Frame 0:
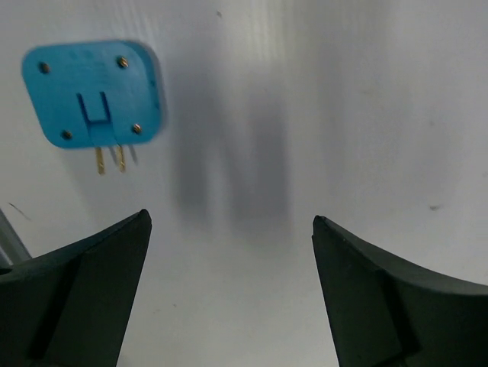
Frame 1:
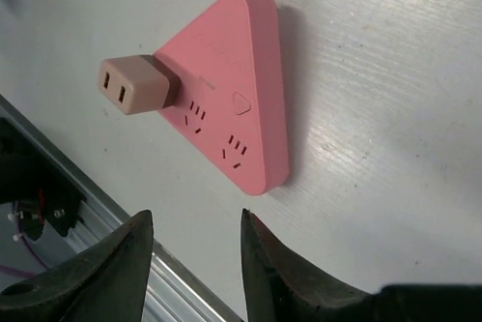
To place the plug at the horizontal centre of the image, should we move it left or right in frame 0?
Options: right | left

right

